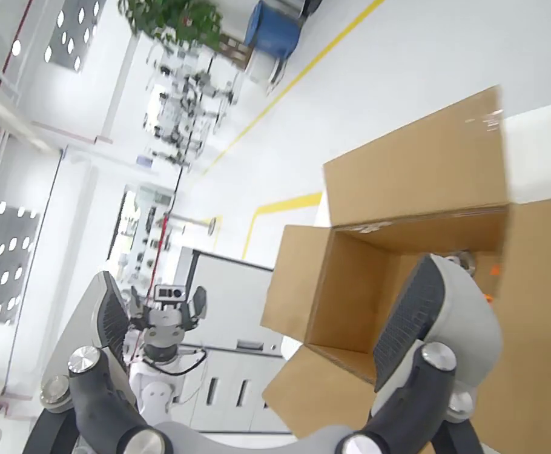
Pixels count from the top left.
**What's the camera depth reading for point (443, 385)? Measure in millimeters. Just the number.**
72

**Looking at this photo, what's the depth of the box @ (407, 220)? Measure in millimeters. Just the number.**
405

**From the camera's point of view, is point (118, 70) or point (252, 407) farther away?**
point (118, 70)

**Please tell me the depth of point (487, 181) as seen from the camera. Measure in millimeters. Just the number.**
311

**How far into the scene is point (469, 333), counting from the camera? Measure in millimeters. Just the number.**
82

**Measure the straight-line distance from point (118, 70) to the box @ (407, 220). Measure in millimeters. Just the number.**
5476

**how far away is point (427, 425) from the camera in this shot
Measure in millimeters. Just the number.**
67

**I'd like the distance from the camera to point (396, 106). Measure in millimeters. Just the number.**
1567

